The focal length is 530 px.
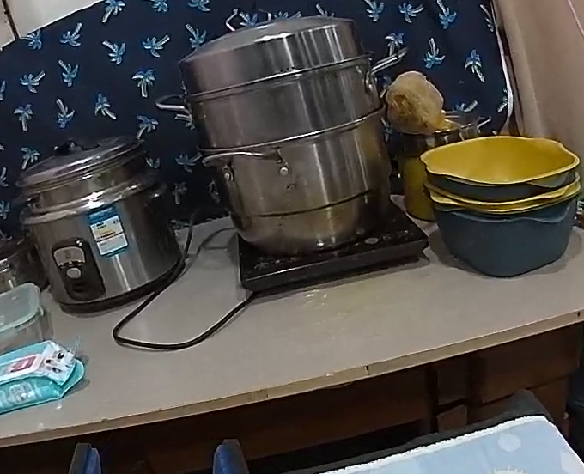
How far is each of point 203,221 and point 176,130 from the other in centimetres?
21.7

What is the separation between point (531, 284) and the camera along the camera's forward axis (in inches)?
26.04

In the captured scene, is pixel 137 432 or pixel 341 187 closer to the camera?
pixel 137 432

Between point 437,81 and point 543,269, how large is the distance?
1.485ft

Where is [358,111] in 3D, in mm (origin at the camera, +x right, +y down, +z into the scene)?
(99, -177, 736)

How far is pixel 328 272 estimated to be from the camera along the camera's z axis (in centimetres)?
76.7

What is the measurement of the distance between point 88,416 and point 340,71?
0.554 metres

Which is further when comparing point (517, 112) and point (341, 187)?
point (517, 112)

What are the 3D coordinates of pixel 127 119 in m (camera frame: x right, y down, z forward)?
(-0.319, -0.244, 1.026)

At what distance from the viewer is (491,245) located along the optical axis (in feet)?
2.215

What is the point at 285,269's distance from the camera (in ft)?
2.488

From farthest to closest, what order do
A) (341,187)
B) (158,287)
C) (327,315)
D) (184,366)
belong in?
(158,287) → (341,187) → (327,315) → (184,366)

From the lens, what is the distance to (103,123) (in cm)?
102.2

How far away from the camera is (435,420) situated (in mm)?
772

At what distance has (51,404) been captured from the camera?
1.983 feet

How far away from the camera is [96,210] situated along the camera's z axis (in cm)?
79.3

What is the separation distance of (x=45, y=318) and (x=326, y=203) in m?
0.482

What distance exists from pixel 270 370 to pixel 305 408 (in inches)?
5.02

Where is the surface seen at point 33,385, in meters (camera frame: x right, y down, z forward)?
(-0.328, 0.188, 0.606)

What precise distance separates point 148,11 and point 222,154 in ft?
1.398

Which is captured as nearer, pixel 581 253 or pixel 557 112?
pixel 581 253

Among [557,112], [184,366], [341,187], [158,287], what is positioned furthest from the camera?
[557,112]

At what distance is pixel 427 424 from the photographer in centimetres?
77.5
